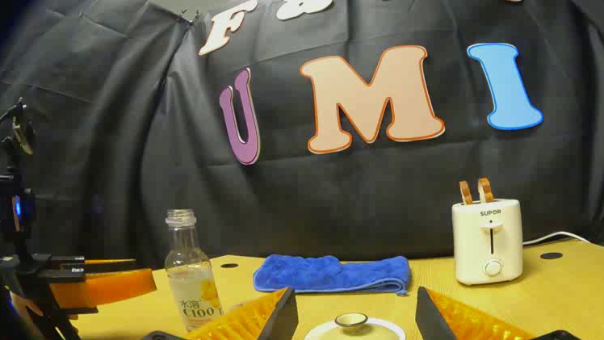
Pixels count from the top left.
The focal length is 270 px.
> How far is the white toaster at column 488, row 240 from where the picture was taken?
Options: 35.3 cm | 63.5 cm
35.3 cm
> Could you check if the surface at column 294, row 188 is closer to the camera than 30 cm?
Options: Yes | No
No
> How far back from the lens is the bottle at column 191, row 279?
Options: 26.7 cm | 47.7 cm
26.7 cm
